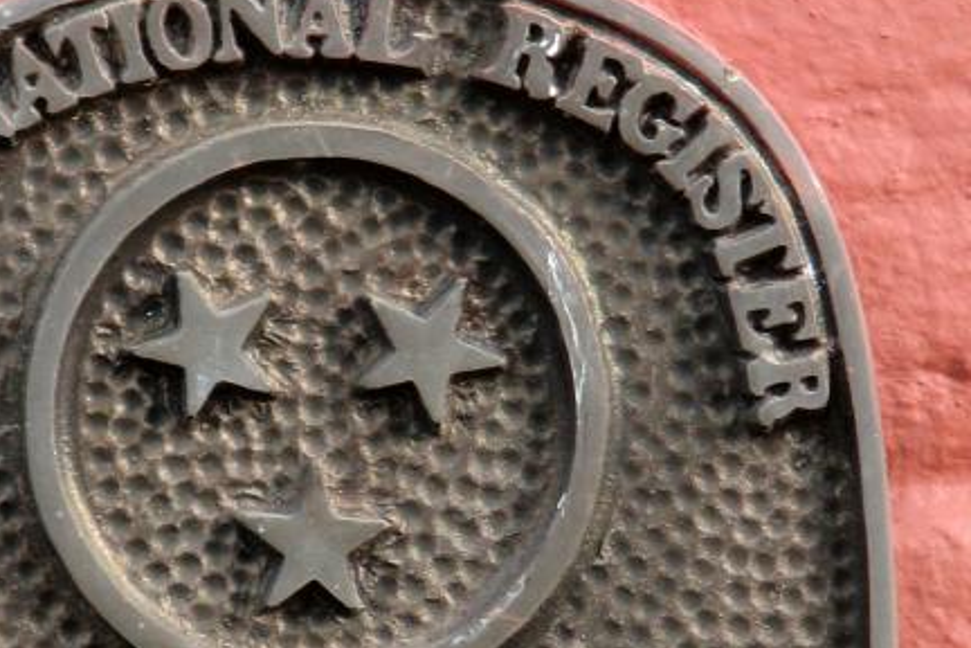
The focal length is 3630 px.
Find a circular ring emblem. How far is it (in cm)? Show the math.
Pixel: (311, 426)
Edges: (126, 183), (504, 637)
Size in pixels = √((504 − 126)² + (637 − 183)²) = 591 px
Actual size ≈ 6.3 cm
Distance = focal length × actual size / size in pixels = 3630 × 6.3 / 591 = 38.7 cm
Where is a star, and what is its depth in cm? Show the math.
Pixel: (313, 543)
Edges: (237, 507), (360, 595)
Size in pixels = √((360 − 237)² + (595 − 507)²) = 151 px
Actual size ≈ 1.6 cm
Distance = focal length × actual size / size in pixels = 3630 × 1.6 / 151 = 38.5 cm
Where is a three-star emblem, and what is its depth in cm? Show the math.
Pixel: (313, 509)
Edges: (313, 586), (371, 293)
Size in pixels = √((371 − 313)² + (586 − 293)²) = 299 px
Actual size ≈ 3.2 cm
Distance = focal length × actual size / size in pixels = 3630 × 3.2 / 299 = 38.8 cm
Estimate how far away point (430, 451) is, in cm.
39.1
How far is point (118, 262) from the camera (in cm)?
38.7
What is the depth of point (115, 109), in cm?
38.7
